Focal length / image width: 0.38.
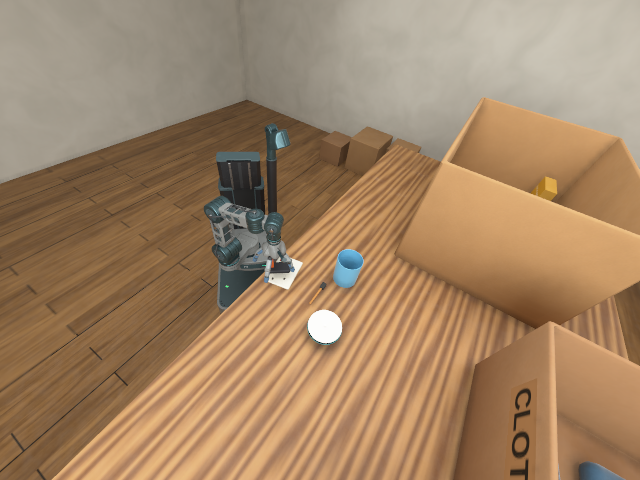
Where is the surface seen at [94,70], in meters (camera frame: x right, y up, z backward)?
(-2.362, 1.775, -2.725)

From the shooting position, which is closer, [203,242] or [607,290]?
[607,290]

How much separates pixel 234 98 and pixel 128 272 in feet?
11.583

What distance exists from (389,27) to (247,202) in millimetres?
2847

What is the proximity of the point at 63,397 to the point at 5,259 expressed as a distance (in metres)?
1.326

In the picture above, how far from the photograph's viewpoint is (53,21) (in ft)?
7.668

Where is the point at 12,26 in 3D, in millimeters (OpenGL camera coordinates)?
(-2558, 1776, -2164)

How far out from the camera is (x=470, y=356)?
1.135 meters

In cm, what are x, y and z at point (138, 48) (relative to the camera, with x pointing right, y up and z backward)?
(-206.1, 217.4, -295.4)

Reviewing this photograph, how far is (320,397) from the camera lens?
0.961m

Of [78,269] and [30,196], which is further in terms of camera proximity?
[30,196]

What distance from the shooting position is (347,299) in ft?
4.117

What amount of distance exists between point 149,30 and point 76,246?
8.436 feet

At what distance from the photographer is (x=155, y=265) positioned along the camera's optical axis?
2.118m

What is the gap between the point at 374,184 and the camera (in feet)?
6.395

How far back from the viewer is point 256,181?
4.742 feet

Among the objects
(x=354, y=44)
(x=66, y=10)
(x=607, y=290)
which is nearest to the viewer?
(x=607, y=290)

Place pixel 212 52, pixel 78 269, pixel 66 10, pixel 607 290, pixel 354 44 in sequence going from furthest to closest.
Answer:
pixel 212 52 > pixel 354 44 > pixel 66 10 > pixel 78 269 > pixel 607 290

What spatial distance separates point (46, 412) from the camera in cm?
141.7

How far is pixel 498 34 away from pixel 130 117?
414.2 cm

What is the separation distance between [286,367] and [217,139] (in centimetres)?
342.3

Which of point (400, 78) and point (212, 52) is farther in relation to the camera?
point (212, 52)

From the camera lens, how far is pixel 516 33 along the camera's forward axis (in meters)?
2.435
